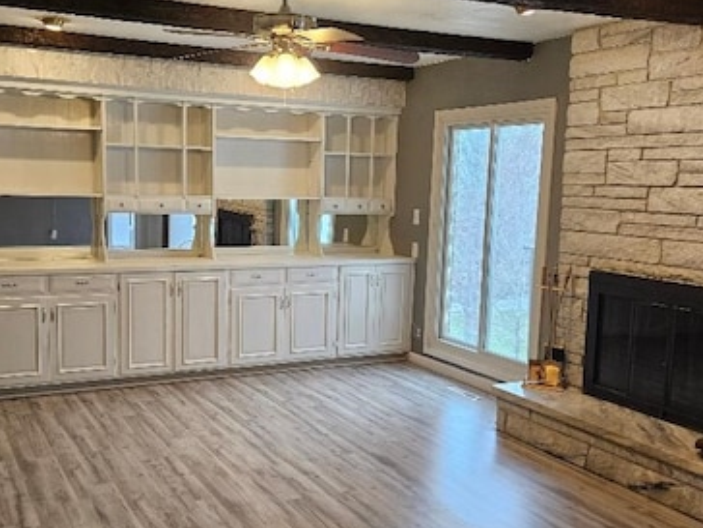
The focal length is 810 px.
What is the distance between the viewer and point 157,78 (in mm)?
6236

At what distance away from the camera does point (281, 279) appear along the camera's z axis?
6.67 m

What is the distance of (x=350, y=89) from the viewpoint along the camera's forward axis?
7.04m

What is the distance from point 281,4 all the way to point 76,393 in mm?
3196

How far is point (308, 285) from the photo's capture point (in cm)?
679

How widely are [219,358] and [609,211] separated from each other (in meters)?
3.21

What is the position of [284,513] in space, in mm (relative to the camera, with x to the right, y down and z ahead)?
(-320, 1195, 3827)

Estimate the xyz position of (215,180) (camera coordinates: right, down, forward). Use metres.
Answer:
(-1.12, -0.68, 6.67)

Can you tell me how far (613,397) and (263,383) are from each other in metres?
2.70

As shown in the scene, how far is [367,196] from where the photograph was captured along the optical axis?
24.4 feet

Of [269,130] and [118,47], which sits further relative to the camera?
[269,130]

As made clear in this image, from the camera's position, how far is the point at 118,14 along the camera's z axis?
14.3 feet

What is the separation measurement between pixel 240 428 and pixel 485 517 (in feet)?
6.21

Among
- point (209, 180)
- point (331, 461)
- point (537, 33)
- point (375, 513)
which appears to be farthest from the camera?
point (209, 180)

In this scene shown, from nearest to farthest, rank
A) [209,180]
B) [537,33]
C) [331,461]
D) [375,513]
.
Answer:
[375,513], [331,461], [537,33], [209,180]

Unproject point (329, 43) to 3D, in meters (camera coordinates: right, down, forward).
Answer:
(-0.11, -1.10, 4.09)

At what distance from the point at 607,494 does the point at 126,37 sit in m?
4.39

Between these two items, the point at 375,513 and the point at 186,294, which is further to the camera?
the point at 186,294

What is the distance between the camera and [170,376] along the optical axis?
20.7ft

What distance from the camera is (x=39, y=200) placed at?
20.3ft

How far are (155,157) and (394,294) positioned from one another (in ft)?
7.77

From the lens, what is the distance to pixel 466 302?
666 cm
